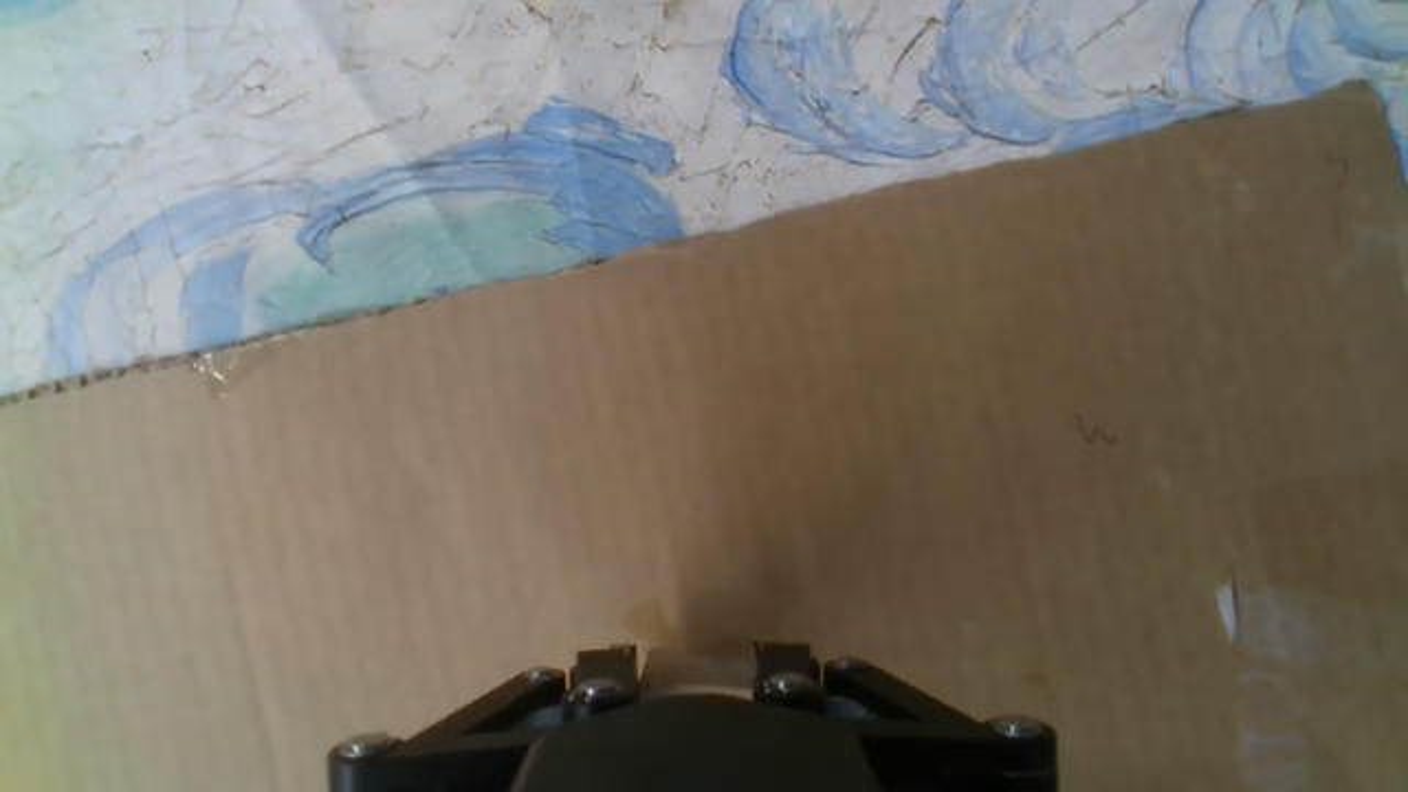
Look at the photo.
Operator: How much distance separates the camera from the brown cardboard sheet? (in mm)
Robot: 284 millimeters
